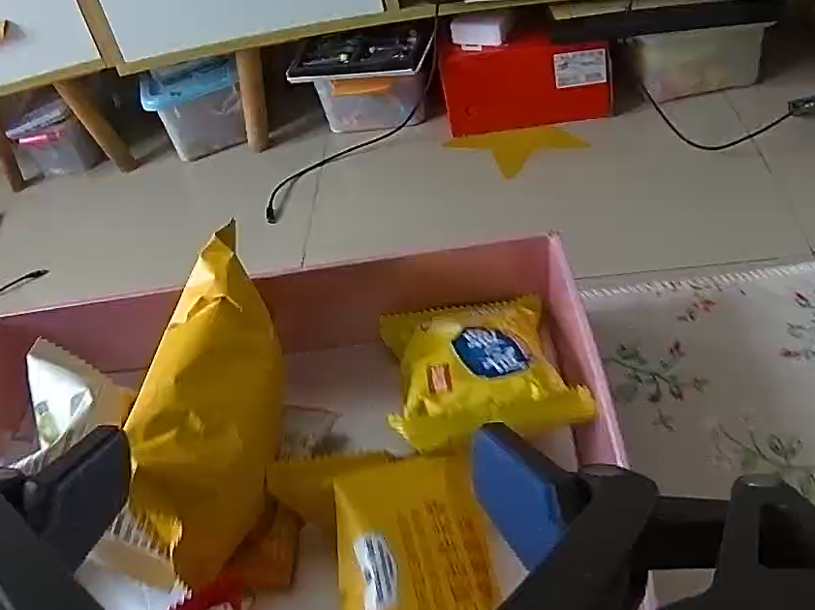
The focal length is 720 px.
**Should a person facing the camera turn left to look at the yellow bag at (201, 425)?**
No.

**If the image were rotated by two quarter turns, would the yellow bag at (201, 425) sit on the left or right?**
Right.

